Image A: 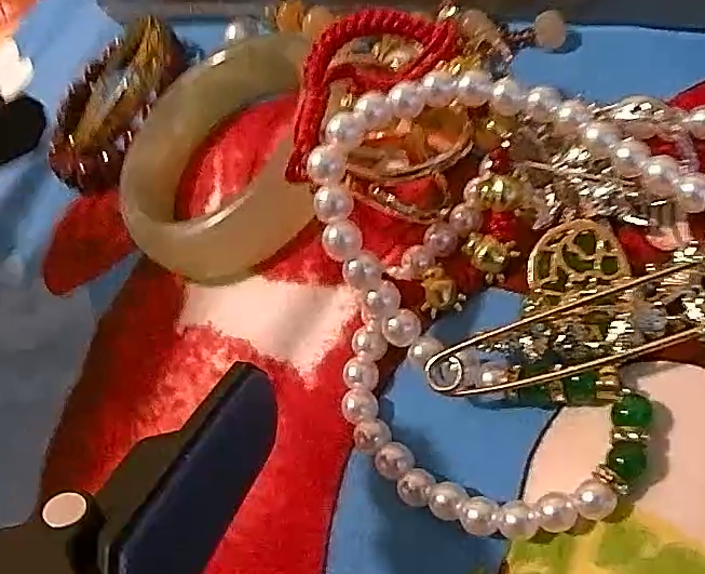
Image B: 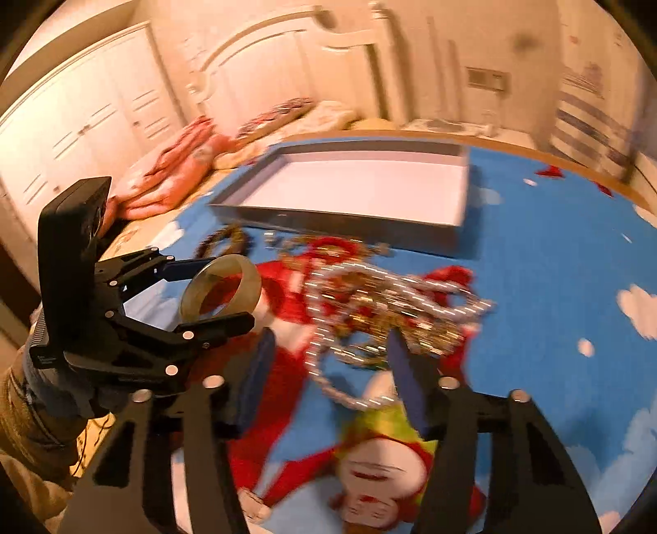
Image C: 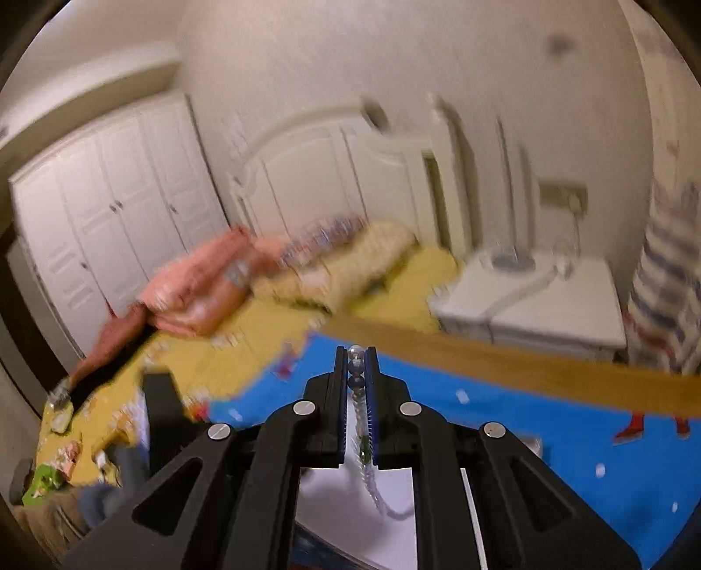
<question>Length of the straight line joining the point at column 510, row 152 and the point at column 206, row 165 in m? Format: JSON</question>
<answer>{"value_m": 2.217}</answer>
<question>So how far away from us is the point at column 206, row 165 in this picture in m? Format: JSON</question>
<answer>{"value_m": 1.886}</answer>
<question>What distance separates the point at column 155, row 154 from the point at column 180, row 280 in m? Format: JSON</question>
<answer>{"value_m": 1.461}</answer>
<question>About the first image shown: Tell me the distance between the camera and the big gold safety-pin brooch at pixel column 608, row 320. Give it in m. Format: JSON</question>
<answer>{"value_m": 0.120}</answer>
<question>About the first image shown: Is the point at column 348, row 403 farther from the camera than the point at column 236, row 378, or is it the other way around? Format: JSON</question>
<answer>{"value": "point at column 348, row 403"}</answer>
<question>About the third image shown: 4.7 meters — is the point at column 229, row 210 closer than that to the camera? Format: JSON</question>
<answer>{"value": true}</answer>
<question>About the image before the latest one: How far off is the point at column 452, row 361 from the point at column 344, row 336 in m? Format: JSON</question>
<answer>{"value_m": 0.073}</answer>
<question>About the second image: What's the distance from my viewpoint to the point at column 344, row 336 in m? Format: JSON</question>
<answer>{"value_m": 0.165}</answer>
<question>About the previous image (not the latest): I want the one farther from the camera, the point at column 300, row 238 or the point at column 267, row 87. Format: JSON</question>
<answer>{"value": "point at column 267, row 87"}</answer>
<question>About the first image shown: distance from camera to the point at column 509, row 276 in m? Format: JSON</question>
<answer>{"value_m": 0.143}</answer>
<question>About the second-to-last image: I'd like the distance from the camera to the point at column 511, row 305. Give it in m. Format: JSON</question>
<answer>{"value_m": 0.144}</answer>
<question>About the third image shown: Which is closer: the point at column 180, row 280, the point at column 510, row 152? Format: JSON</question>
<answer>{"value": "point at column 510, row 152"}</answer>
